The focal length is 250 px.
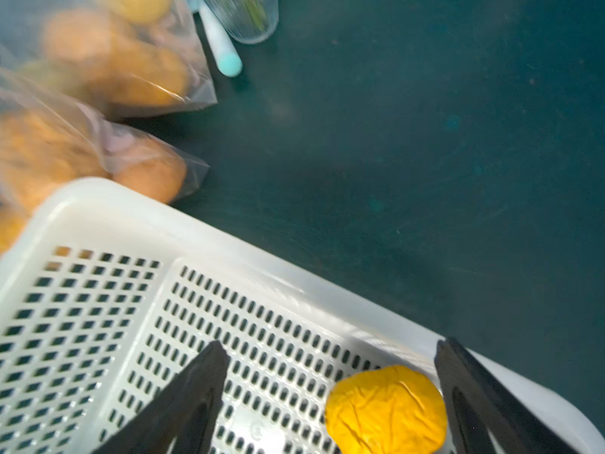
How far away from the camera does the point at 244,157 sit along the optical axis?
28.3cm

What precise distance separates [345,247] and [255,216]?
98mm

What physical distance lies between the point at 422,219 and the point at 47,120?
12.65 inches

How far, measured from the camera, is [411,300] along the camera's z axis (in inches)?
9.08

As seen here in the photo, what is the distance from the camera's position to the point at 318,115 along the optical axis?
0.279m

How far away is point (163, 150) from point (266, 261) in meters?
0.164

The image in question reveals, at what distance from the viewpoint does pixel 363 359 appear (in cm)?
23.1

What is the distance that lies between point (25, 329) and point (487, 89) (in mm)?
437

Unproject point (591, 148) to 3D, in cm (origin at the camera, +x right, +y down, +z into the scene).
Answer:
(28.7, -7.2, 22.3)

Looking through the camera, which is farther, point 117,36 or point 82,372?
point 117,36

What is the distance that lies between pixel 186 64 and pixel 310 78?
133mm

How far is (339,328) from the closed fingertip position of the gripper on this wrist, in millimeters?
147

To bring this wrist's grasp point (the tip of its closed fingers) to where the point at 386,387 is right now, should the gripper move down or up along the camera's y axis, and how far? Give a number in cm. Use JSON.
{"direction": "down", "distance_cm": 6.1}

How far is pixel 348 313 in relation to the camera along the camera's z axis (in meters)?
0.149

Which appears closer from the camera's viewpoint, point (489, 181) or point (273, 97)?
point (489, 181)

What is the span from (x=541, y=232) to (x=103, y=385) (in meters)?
0.417

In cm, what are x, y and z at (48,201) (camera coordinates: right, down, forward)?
(-16.6, -1.6, 18.3)

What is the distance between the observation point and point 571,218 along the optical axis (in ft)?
0.705

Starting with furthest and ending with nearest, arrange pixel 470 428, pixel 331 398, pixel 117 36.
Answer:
pixel 117 36 → pixel 331 398 → pixel 470 428

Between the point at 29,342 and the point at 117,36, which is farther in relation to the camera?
the point at 117,36

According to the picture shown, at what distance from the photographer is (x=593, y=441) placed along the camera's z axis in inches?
4.70

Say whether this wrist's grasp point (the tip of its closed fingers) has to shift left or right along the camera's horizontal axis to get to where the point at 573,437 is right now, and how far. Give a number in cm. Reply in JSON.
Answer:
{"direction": "right", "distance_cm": 12.8}

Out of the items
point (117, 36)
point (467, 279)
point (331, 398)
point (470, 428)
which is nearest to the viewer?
point (470, 428)

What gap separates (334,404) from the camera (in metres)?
0.189

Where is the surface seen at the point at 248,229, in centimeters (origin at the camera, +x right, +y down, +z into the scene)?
(-5.4, 0.2, 26.9)

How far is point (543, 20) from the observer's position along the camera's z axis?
25.6 cm

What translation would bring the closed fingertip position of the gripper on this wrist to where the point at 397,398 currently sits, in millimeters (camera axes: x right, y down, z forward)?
(58, 65, 81)
